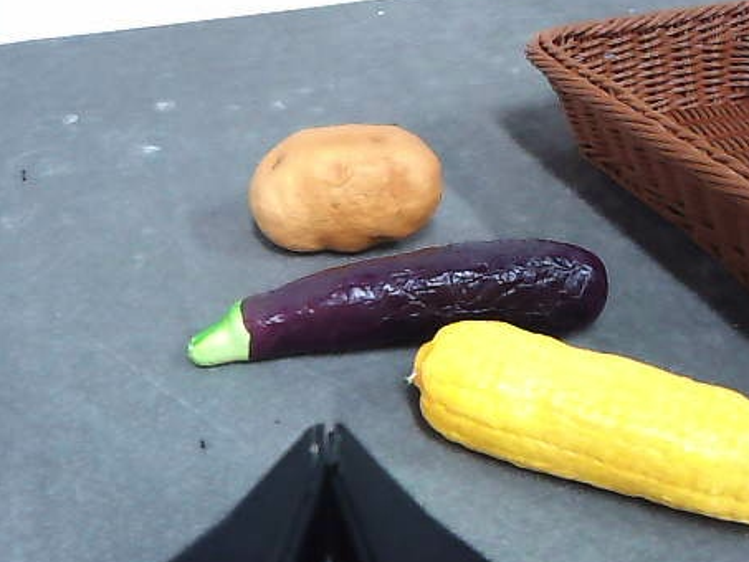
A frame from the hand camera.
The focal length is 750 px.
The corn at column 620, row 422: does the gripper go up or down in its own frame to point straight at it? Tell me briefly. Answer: The gripper should go down.
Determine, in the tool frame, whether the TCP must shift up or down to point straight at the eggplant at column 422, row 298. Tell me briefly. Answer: The gripper should go down.
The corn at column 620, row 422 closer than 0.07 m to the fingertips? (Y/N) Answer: N
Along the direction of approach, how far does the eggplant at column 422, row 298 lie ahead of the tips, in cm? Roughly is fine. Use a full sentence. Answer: The along-axis distance from the fingertips to the eggplant at column 422, row 298 works out to 16 cm.
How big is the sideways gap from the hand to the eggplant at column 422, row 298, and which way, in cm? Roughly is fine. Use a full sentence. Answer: The arm's lateral step to align the jaws with the eggplant at column 422, row 298 is 4 cm to the right.
